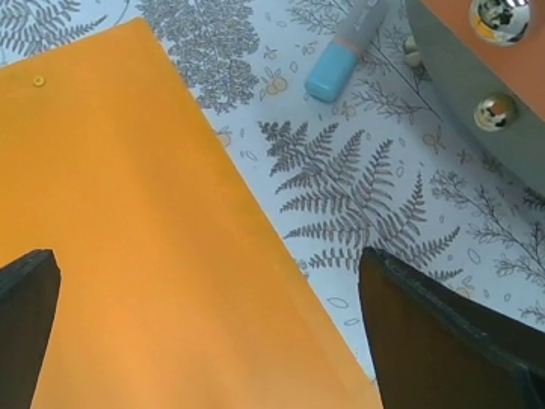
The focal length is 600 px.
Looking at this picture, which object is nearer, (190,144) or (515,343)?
(515,343)

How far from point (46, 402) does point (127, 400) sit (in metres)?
0.044

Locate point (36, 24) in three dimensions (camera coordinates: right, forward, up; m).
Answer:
(-0.172, 0.414, 0.131)

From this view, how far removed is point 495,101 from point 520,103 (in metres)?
0.012

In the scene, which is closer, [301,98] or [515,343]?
[515,343]

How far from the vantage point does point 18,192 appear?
1.162ft

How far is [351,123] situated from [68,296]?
216 millimetres

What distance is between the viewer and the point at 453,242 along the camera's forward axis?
0.384 metres

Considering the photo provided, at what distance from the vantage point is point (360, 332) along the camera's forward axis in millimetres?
355

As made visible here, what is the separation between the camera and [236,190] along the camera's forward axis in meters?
0.379

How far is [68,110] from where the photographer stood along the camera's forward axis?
1.249 ft

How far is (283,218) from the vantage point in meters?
0.377

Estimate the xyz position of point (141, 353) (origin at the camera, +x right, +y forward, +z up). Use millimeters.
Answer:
(-74, 331, -84)

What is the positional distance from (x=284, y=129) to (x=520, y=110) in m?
0.143

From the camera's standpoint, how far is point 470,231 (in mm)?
388

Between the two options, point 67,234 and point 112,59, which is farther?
point 112,59

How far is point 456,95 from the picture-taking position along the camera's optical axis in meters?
0.378

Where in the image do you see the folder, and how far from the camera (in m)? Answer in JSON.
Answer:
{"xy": [91, 257], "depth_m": 0.346}
